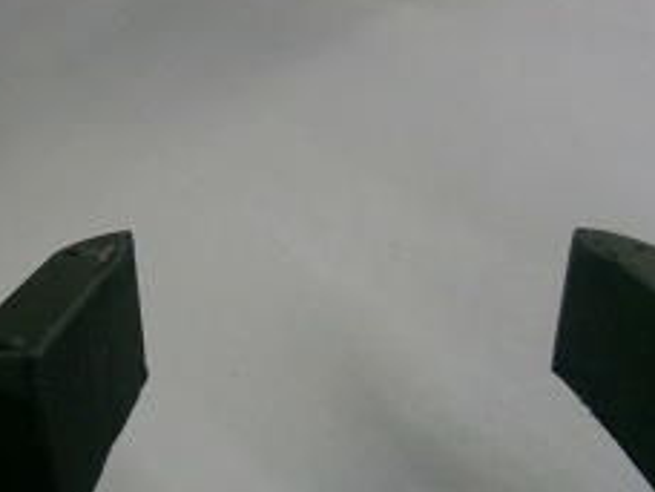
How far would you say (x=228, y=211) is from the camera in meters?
0.204

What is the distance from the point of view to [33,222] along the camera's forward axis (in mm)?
212

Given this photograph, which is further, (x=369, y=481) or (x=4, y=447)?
(x=369, y=481)

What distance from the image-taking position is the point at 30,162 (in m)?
0.232

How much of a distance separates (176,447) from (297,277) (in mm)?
58

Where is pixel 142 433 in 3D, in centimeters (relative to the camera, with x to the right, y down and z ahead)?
(-4.8, 4.9, 15.8)

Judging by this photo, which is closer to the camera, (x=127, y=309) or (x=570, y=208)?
(x=127, y=309)

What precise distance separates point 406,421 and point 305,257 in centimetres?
5.9

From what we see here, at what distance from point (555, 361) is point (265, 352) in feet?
0.270

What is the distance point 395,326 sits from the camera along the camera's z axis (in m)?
0.169

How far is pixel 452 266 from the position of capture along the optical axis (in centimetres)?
17.9

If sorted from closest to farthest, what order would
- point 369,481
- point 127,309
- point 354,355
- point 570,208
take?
point 127,309 → point 369,481 → point 354,355 → point 570,208

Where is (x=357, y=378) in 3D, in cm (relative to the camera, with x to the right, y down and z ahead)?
(0.8, 3.4, 16.1)

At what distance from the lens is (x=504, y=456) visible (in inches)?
5.66

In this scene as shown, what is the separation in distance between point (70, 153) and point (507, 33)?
0.170 m

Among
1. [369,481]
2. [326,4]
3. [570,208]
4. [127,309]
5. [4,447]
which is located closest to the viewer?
[4,447]

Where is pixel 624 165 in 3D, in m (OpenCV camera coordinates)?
(0.091, -0.024, 0.195)

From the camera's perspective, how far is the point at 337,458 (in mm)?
148

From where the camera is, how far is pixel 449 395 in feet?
0.508

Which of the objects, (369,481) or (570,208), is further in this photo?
(570,208)

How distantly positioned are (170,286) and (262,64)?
10.7 cm

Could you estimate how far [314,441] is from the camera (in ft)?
0.497

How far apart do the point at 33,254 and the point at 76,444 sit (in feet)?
0.474
